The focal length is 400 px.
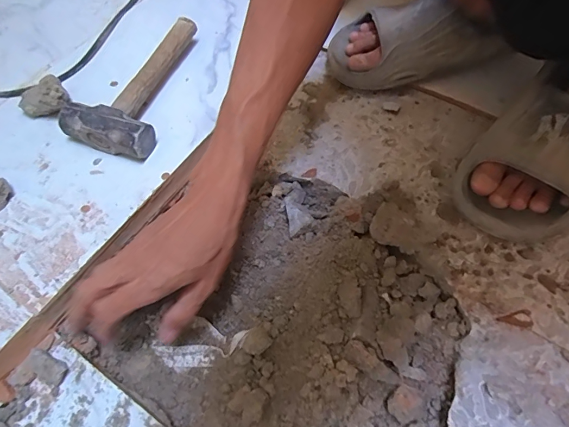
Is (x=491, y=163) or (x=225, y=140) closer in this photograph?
(x=225, y=140)

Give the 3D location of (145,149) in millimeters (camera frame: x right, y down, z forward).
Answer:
(-153, -71, 427)

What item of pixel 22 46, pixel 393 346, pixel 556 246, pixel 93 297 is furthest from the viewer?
pixel 22 46

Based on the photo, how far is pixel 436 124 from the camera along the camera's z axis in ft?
1.726

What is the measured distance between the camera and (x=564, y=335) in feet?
1.294

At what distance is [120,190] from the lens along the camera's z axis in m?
0.419

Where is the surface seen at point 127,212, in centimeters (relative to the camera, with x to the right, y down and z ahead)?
(-16.4, -0.1, 40.5)

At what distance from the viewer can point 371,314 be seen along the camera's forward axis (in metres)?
0.394

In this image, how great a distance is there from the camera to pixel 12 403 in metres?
0.335

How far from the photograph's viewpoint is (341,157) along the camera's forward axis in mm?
495

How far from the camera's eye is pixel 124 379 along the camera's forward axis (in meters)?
0.395

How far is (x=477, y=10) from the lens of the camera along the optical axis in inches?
19.58

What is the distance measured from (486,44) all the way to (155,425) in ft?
1.880

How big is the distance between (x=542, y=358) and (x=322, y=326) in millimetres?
205

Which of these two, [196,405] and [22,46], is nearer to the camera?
[196,405]

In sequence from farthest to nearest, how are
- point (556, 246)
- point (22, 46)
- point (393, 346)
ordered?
point (22, 46)
point (556, 246)
point (393, 346)

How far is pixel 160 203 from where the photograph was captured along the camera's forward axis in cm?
43.5

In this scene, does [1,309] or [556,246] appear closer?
[1,309]

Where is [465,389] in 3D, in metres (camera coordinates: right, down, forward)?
(0.163, 0.159, 0.367)

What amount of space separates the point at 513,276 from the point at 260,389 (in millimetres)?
282

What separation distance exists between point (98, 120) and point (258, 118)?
191 millimetres

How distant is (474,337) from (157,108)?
43.2 centimetres

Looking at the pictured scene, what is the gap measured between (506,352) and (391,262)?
132 mm
